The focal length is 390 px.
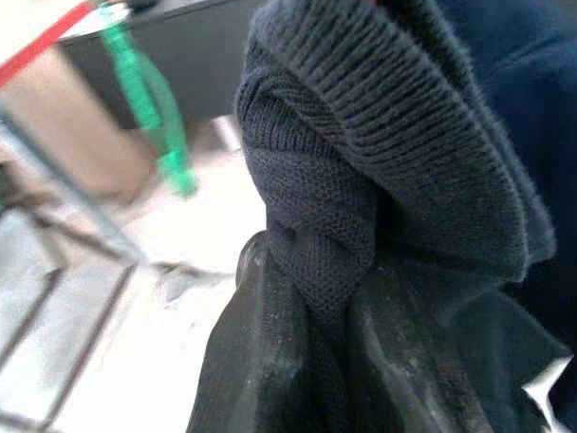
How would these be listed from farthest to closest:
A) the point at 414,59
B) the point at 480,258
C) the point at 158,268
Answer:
the point at 158,268 → the point at 480,258 → the point at 414,59

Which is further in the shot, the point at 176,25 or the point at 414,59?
the point at 176,25

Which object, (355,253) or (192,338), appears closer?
(355,253)

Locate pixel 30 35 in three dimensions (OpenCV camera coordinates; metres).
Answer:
(-0.362, -0.254, 0.537)

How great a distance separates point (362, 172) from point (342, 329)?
27 mm

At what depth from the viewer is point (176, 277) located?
39.65 inches

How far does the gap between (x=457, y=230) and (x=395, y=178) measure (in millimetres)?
19

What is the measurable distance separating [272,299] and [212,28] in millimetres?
989

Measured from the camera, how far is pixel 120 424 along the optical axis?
30.88 inches

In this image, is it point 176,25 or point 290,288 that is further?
point 176,25

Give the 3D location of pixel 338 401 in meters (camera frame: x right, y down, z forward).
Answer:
(0.009, 0.032, 0.065)

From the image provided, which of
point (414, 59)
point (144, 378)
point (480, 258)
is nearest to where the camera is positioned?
point (414, 59)

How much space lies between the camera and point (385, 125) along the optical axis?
0.189 feet

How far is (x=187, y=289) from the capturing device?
0.978 meters

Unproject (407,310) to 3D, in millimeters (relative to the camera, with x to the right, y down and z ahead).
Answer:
(19, 15, 61)

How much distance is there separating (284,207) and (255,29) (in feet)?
0.100

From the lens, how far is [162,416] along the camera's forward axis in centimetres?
77.7

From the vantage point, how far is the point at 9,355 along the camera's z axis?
981 millimetres

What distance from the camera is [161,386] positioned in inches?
32.30

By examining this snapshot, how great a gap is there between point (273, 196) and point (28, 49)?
0.619 m

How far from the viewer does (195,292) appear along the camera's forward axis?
3.161 feet

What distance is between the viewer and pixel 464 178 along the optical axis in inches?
2.41
